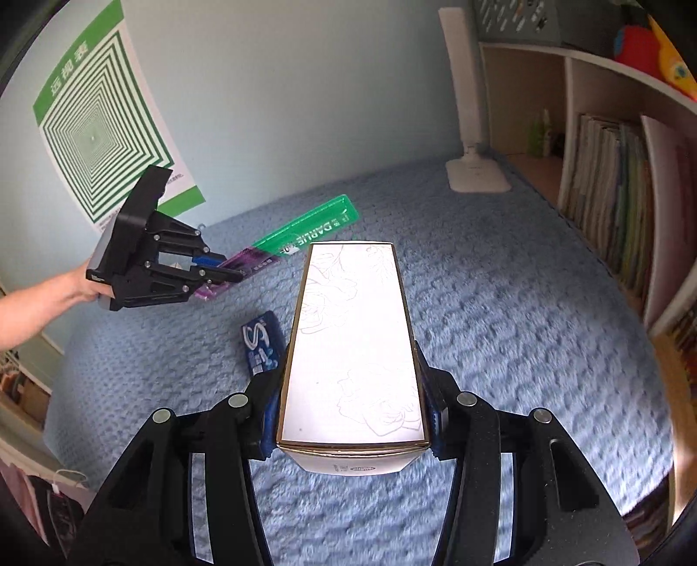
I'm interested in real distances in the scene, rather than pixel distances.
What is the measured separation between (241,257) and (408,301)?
19.8 cm

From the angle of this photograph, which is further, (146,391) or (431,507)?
(146,391)

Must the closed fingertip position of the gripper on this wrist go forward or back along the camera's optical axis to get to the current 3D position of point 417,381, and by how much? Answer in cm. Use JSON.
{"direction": "back", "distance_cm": 4.5}

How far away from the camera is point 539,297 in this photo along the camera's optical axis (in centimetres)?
25.8

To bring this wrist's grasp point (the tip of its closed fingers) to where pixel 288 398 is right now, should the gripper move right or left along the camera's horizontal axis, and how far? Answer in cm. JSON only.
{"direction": "left", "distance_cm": 2.2}

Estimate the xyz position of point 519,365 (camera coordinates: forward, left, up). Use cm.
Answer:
(21.9, -16.6, -8.0)

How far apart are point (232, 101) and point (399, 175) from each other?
0.395 m

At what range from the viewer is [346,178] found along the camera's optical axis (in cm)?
57.9

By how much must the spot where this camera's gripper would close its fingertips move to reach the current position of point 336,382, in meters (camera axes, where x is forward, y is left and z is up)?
(-0.045, 0.006, 0.004)

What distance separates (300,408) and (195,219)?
71.2 centimetres

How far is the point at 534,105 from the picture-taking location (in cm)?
39.6

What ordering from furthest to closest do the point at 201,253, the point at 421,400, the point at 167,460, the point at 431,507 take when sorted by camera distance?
the point at 201,253 > the point at 431,507 > the point at 421,400 > the point at 167,460

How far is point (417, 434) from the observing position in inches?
2.72

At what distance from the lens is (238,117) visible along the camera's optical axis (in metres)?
0.450

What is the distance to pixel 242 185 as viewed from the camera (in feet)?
1.874

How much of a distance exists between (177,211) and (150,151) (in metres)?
0.189

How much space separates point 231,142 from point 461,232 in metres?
0.506

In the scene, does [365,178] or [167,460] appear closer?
[167,460]

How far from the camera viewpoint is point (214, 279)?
26.4 cm

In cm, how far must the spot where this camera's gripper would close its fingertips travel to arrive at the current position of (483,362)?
17.2

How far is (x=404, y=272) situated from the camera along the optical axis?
0.342m

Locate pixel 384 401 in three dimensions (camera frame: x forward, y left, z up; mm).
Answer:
(79, -10, -37)

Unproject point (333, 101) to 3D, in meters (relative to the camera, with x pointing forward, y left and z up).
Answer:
(0.447, 0.038, 0.369)

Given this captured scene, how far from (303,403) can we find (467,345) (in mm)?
222

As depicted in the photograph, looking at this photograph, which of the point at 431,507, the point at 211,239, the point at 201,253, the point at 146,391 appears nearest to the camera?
the point at 431,507

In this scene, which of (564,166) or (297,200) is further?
(297,200)

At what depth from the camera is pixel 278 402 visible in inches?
3.20
